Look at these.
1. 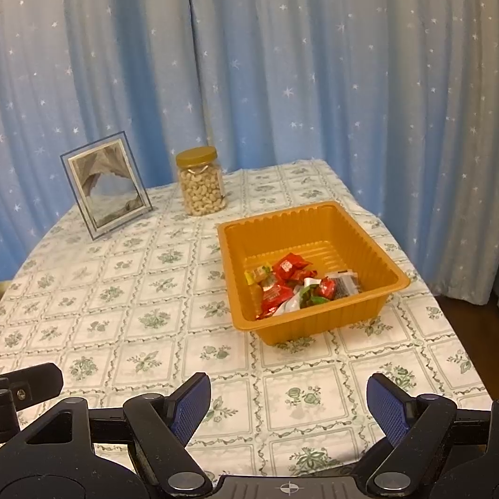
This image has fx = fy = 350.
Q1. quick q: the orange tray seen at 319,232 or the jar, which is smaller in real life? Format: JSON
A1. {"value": "jar"}

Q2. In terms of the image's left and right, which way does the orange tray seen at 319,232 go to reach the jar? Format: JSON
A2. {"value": "left"}

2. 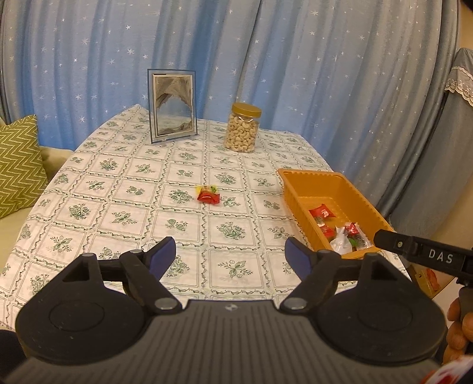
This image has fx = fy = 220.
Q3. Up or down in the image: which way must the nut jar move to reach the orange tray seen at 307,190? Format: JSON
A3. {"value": "down"}

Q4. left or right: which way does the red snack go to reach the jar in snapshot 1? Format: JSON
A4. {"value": "left"}

